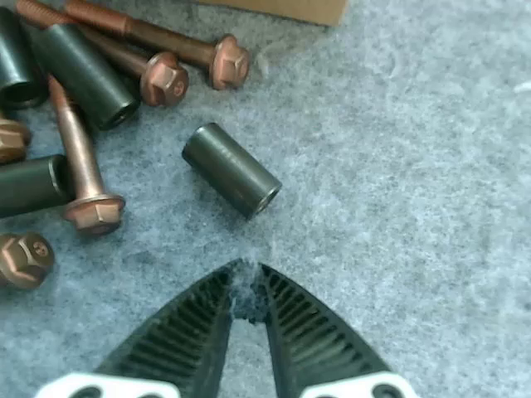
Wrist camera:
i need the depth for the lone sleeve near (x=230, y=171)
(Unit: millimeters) approximately 127 mm
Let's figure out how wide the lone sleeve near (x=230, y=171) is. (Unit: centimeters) approximately 1.7 cm
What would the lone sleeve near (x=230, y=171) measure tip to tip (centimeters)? approximately 3.5 cm
